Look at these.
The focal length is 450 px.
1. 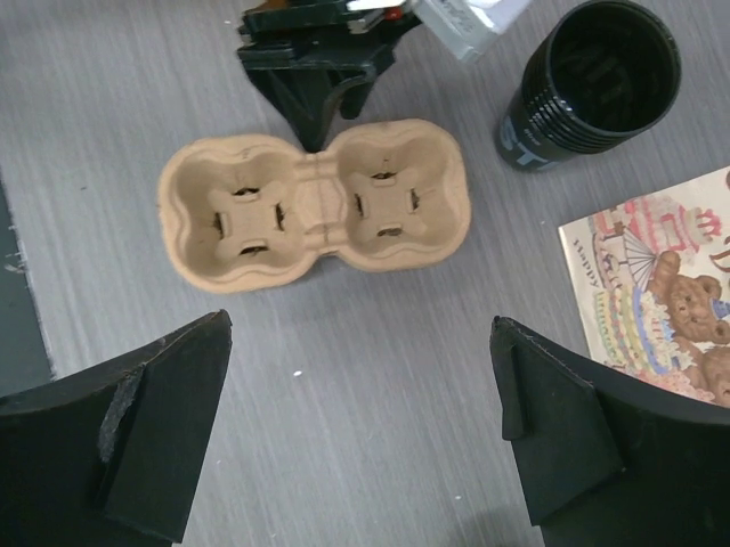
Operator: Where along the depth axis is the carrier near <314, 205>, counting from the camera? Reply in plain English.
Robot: From the lens, the carrier near <314, 205> is about 308 mm away.
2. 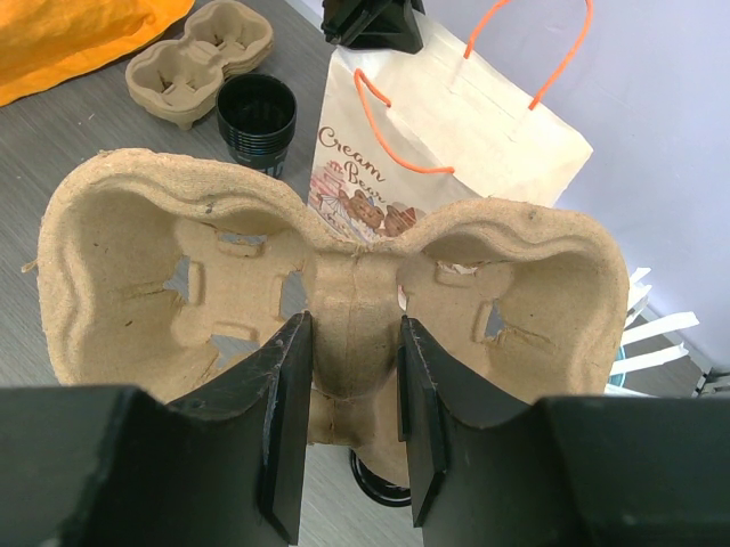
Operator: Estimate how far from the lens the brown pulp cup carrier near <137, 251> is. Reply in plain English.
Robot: The depth of the brown pulp cup carrier near <137, 251> is 171 mm.
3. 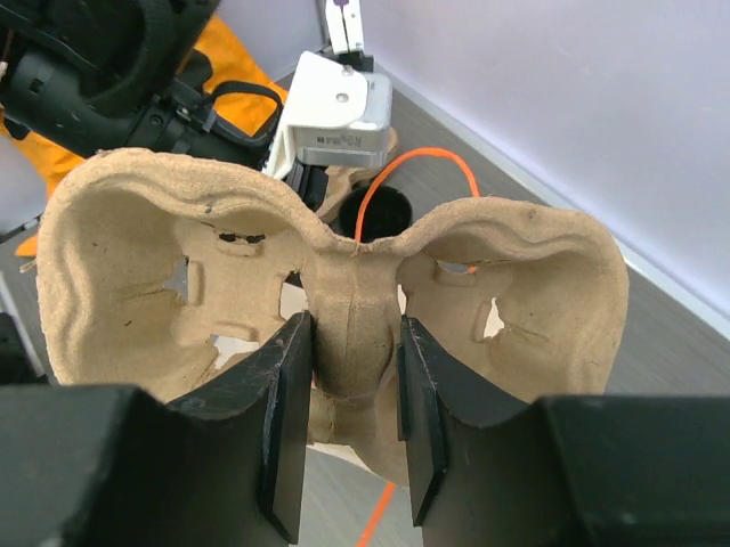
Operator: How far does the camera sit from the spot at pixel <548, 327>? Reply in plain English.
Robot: The spot at pixel <548, 327> lies at roughly 172 mm from the camera.
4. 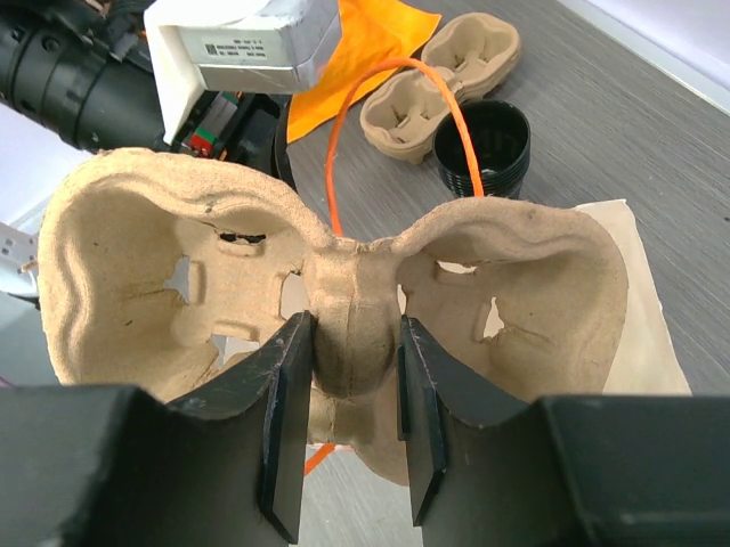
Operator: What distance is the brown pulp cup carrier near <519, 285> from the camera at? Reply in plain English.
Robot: The brown pulp cup carrier near <519, 285> has a depth from the camera of 176 mm.
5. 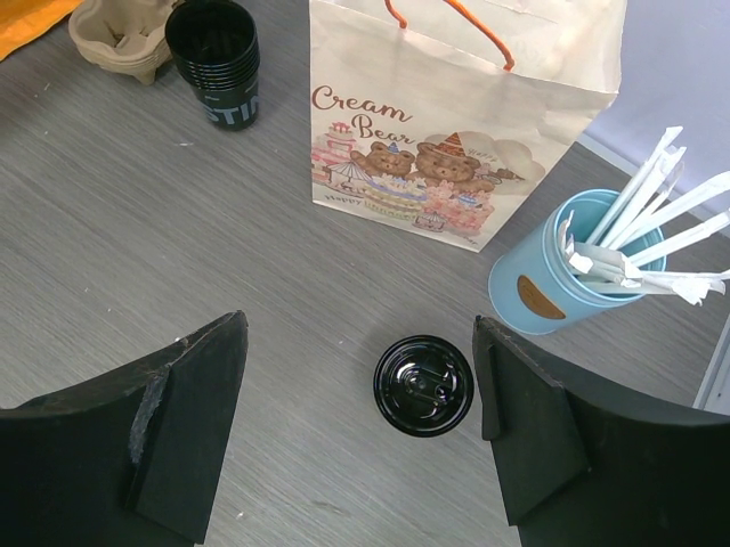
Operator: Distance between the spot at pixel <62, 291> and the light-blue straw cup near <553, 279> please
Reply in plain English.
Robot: The distance from the spot at pixel <62, 291> to the light-blue straw cup near <553, 279> is 499 mm.
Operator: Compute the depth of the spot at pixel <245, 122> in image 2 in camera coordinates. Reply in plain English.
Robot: The depth of the spot at pixel <245, 122> in image 2 is 566 mm.
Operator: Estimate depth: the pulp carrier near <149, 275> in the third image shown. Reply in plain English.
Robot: The pulp carrier near <149, 275> in the third image shown has a depth from the camera of 176 mm.
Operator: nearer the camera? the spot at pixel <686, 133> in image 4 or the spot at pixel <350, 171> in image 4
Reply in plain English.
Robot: Looking at the spot at pixel <686, 133> in image 4 and the spot at pixel <350, 171> in image 4, what sits nearer the lens is the spot at pixel <686, 133> in image 4.
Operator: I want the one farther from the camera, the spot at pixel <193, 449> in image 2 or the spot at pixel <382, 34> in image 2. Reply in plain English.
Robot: Given the spot at pixel <193, 449> in image 2 and the spot at pixel <382, 34> in image 2, the farther one from the lens is the spot at pixel <382, 34> in image 2.
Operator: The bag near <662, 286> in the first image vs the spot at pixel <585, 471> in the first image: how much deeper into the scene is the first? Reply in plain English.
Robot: From the camera, the bag near <662, 286> in the first image is more distant than the spot at pixel <585, 471> in the first image by 211 mm.
